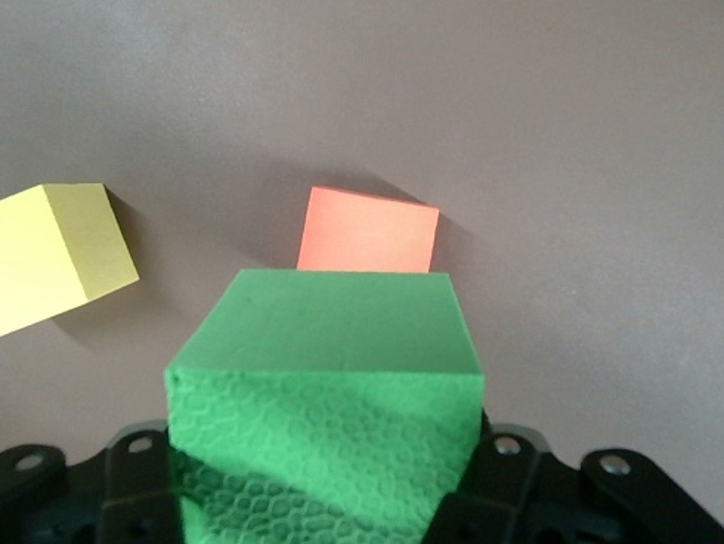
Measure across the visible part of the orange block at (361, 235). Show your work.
Real span ≈ 6.2 cm
Opposite edges: (303, 226), (433, 248)
Span in the image = √((433 − 303)² + (248 − 226)²) = 132 px
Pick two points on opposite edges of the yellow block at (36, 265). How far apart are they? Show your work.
Real span ≈ 6.0 cm
Opposite edges: (10, 195), (56, 315)
Span in the image = √((56 − 10)² + (315 − 195)²) = 129 px
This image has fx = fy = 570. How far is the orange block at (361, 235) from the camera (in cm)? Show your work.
Depth = focal length × real span ÷ span in the image = 570 × 6.2 ÷ 132 = 26.8 cm
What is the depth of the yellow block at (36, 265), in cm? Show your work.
Depth = focal length × real span ÷ span in the image = 570 × 6.0 ÷ 129 = 26.5 cm
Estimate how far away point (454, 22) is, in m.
0.325
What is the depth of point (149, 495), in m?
0.091
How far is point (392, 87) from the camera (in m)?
0.327
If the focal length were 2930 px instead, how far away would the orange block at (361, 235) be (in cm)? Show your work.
Depth = focal length × real span ÷ span in the image = 2930 × 6.2 ÷ 132 = 137.6 cm
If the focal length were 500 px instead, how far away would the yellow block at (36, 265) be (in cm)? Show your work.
Depth = focal length × real span ÷ span in the image = 500 × 6.0 ÷ 129 = 23.3 cm
